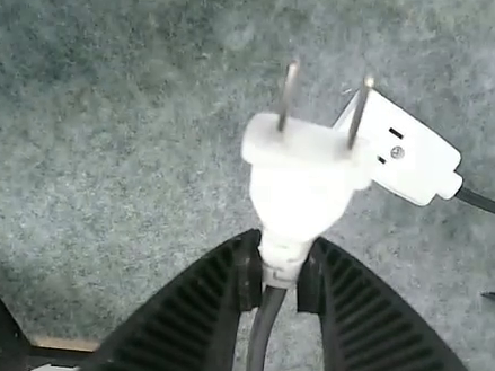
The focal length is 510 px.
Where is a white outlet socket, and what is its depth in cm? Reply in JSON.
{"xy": [415, 167], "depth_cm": 20.7}
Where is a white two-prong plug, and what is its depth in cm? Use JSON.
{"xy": [310, 167], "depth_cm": 11.3}
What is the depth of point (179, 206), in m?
0.226
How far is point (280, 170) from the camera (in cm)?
11.5
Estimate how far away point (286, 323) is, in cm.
24.9
